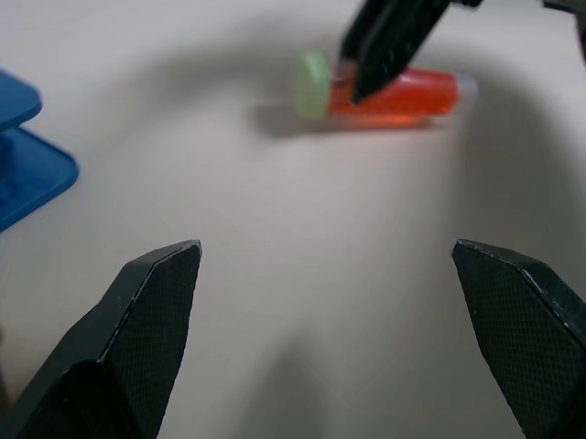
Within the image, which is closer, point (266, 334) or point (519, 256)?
point (519, 256)

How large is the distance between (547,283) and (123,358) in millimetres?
77

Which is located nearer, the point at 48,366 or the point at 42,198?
the point at 48,366

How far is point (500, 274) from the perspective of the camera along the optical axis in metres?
0.08

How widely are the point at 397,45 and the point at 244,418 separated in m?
0.17

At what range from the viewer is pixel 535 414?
66 millimetres

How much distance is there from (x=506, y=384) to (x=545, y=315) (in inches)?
0.82

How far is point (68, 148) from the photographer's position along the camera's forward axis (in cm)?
18.6

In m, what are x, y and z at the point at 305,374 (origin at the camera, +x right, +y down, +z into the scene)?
(0.004, 0.052, 0.122)

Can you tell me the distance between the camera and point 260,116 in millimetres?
215

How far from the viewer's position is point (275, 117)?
216mm

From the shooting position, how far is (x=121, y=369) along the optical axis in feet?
0.19

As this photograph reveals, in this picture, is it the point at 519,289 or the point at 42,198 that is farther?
the point at 42,198

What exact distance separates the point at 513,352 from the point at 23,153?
21.0cm

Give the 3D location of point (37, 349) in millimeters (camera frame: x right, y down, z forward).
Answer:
(-85, 43, 120)

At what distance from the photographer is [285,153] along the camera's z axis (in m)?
0.20

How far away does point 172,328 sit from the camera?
0.08 metres
